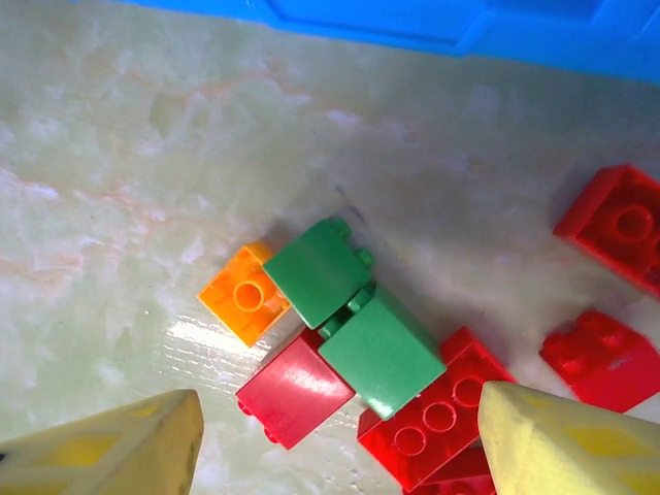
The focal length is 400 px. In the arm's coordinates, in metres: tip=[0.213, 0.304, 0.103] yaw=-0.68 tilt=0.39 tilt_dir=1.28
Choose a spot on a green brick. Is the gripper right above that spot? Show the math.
Green brick: pixel (320, 272)
Going straight down, the gripper lands at: (363, 332)
Gap right in the picture ~ -0.017 m
Gap up in the picture ~ 0.022 m
Picture right, in the arm's axes = (cos(yaw), sin(yaw)) = (cos(-0.68), sin(-0.68)) = (0.778, -0.629)
Picture up, in the arm's axes = (-sin(yaw), cos(yaw)) = (0.629, 0.778)
Move = gap right * picture right + gap up * picture up = -0.017 * (0.778, -0.629) + 0.022 * (0.629, 0.778) = (0.001, 0.028) m
New position = tip + move = (0.213, 0.304) + (0.001, 0.028) = (0.214, 0.332) m
Length of the move = sqrt(0.001**2 + 0.028**2) = 0.028 m
Lined up (within 0.02 m)? 0.028 >= 0.02, so no
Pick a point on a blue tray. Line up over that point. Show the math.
Blue tray: pixel (601, 36)
Going straight down, the gripper lands at: (363, 332)
Gap right in the picture ~ 0.071 m
Gap up in the picture ~ 0.092 m
Picture right, in the arm's axes = (cos(yaw), sin(yaw)) = (cos(-0.68), sin(-0.68)) = (0.778, -0.629)
Picture up, in the arm's axes = (-sin(yaw), cos(yaw)) = (0.629, 0.778)
Move = gap right * picture right + gap up * picture up = 0.071 * (0.778, -0.629) + 0.092 * (0.629, 0.778) = (0.113, 0.027) m
New position = tip + move = (0.213, 0.304) + (0.113, 0.027) = (0.326, 0.331) m
Length of the move = sqrt(0.113**2 + 0.027**2) = 0.116 m
Lined up before the move (within 0.02 m)? 0.116 >= 0.02, so no
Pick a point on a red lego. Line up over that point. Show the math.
Red lego: pixel (603, 360)
Going straight down, the gripper lands at: (363, 332)
Gap right in the picture ~ 0.086 m
Gap up in the picture ~ -0.010 m
Picture right, in the arm's axes = (cos(yaw), sin(yaw)) = (cos(-0.68), sin(-0.68)) = (0.778, -0.629)
Picture up, in the arm's axes = (-sin(yaw), cos(yaw)) = (0.629, 0.778)
Move = gap right * picture right + gap up * picture up = 0.086 * (0.778, -0.629) + (-0.010) * (0.629, 0.778) = (0.061, -0.062) m
New position = tip + move = (0.213, 0.304) + (0.061, -0.062) = (0.274, 0.242) m
Length of the move = sqrt(0.061**2 + (-0.062)**2) = 0.087 m
Lined up before the move (within 0.02 m)? 0.087 >= 0.02, so no
